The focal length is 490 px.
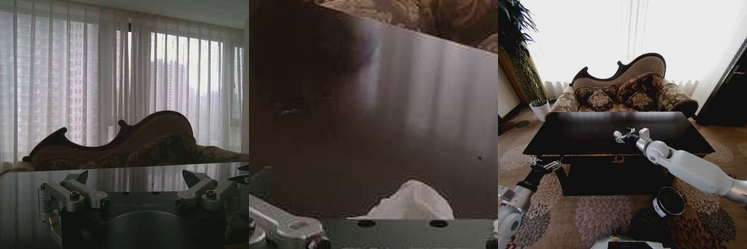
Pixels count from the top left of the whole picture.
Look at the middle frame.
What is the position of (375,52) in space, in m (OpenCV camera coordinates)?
(0.002, -0.073, 0.491)

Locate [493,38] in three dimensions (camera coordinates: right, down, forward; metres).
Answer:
(0.354, -0.255, 1.436)

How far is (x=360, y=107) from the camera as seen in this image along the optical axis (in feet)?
1.276

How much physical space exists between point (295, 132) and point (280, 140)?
0.013 m

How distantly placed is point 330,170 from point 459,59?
0.731 ft

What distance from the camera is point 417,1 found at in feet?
5.133

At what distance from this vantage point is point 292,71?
0.441m

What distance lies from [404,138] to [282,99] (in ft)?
0.346

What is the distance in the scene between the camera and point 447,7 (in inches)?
61.21

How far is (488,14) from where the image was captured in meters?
1.485

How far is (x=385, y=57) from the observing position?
48.2 centimetres

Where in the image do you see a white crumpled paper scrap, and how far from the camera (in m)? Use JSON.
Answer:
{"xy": [410, 201], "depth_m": 0.254}

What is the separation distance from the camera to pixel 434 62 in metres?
0.474

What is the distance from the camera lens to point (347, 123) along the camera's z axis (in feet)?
1.201

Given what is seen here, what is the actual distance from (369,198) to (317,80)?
163mm
